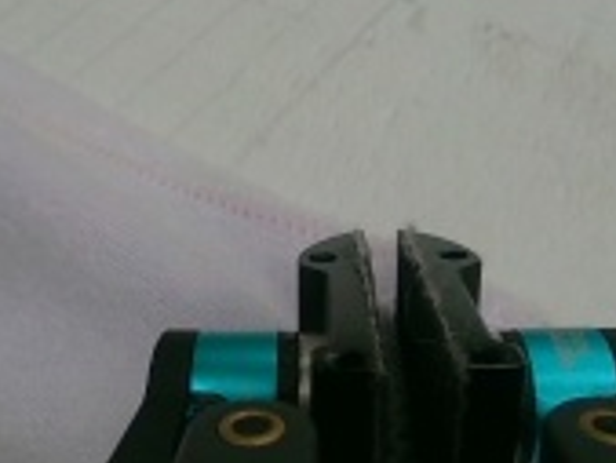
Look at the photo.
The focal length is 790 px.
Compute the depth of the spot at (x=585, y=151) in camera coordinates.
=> 0.198 m
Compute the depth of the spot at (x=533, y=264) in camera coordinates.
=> 0.177 m
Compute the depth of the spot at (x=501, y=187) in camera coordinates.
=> 0.192 m
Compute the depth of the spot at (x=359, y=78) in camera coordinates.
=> 0.217 m
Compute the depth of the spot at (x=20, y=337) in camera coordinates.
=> 0.141 m
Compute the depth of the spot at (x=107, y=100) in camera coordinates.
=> 0.216 m
